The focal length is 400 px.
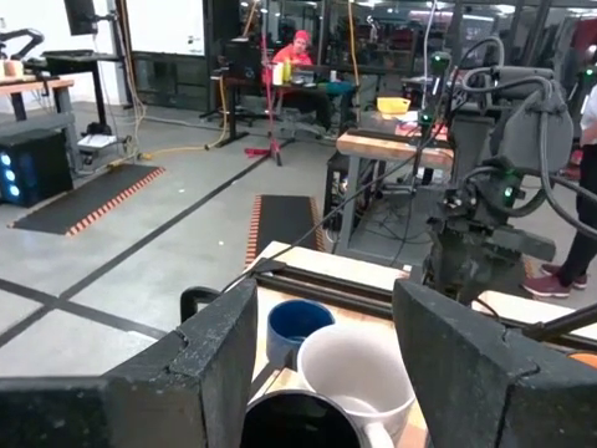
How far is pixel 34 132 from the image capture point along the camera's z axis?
3.474 m

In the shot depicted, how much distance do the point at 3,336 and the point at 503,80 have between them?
2.376m

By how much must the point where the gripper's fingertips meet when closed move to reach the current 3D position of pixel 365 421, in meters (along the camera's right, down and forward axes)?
(0.042, 0.127, 0.189)

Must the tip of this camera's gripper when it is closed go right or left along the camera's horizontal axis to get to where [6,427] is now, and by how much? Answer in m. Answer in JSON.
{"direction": "left", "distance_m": 0.034}

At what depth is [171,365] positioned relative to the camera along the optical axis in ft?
0.201

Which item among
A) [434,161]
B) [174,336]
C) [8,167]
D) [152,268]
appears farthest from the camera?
[8,167]

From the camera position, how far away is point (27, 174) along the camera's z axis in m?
3.336

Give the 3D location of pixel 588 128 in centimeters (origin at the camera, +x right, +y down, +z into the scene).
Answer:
(134.5, -44.1, 188.0)

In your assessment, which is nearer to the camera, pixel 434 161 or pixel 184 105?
pixel 434 161

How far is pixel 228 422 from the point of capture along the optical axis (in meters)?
0.074

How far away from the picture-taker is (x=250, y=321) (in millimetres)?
91

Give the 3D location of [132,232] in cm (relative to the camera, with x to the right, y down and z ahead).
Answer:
(-126.2, 6.1, 301.6)

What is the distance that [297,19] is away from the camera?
509.2 centimetres

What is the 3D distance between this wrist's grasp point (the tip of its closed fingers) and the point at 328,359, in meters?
0.302

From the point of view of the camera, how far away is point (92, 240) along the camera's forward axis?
9.419 feet

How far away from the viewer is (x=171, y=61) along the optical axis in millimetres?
5693

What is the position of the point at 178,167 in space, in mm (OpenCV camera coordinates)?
(-1329, -624, 4413)

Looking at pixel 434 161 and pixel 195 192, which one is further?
pixel 195 192

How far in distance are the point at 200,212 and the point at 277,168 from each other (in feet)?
4.572

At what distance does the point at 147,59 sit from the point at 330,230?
14.049ft

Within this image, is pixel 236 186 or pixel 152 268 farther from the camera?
pixel 236 186

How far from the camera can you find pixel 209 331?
0.239ft

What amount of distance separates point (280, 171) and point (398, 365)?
415.3 cm

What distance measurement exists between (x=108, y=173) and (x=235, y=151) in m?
1.565

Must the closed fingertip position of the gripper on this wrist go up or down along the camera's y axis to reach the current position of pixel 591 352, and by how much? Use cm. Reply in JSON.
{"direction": "down", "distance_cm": 21.1}

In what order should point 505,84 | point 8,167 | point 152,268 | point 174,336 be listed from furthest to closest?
1. point 8,167
2. point 152,268
3. point 505,84
4. point 174,336

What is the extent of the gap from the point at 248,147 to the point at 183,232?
2.379 meters
